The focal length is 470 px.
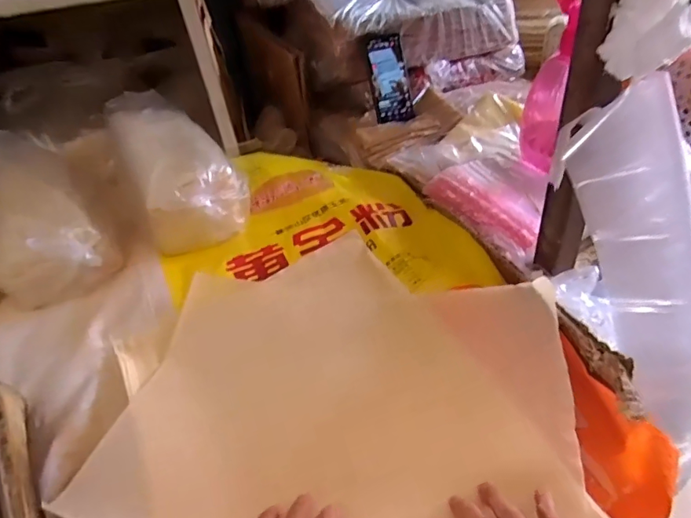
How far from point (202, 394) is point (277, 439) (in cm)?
10.3

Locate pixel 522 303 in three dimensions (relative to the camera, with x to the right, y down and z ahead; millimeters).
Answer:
(191, 48, 496)

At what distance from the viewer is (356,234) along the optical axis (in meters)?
0.677

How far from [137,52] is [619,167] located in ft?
3.804

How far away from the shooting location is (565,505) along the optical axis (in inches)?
15.53

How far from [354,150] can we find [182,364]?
48.4 centimetres

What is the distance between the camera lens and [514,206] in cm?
63.5

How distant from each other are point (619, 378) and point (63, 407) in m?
0.571

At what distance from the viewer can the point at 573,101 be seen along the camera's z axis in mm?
435

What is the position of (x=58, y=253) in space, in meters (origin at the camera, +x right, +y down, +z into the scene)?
(-0.347, -0.006, 0.599)

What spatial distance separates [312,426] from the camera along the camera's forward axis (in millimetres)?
502

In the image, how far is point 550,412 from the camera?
1.395ft

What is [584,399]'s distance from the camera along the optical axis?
1.552 ft

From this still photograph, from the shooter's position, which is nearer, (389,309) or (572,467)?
(572,467)

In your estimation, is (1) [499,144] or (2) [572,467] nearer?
(2) [572,467]

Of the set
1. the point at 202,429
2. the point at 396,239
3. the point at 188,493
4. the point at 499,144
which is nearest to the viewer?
the point at 188,493

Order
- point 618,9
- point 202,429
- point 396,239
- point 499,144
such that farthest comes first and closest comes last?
point 499,144 > point 396,239 > point 202,429 > point 618,9

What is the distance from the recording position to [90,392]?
1.806ft

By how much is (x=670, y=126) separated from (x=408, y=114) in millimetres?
582

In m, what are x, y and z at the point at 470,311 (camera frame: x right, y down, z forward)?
(0.144, 0.060, 0.531)

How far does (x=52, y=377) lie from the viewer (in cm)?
57.0

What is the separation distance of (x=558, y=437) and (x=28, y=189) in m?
0.708

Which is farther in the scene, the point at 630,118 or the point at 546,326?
the point at 546,326
